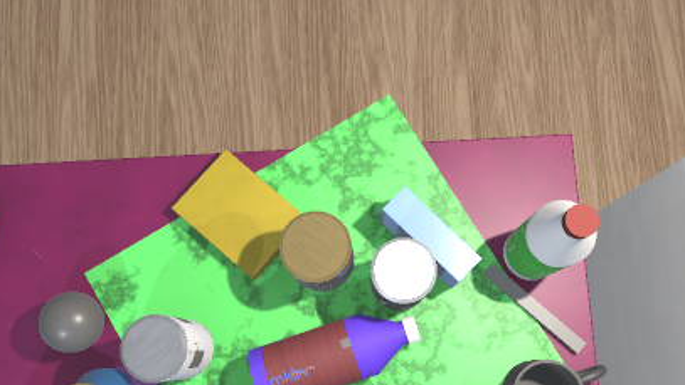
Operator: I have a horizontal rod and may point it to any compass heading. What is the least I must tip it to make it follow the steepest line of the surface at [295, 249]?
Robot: 0°
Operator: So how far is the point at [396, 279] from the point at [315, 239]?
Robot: 9.2 centimetres
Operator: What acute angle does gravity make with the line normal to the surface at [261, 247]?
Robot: 1°
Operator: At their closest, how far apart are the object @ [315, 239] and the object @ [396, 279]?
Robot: 2.3 centimetres
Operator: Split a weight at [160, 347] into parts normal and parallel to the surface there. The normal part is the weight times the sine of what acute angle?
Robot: 90°
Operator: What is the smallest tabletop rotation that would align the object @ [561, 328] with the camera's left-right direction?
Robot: 42°
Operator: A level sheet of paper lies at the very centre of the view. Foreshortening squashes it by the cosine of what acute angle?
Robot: 13°
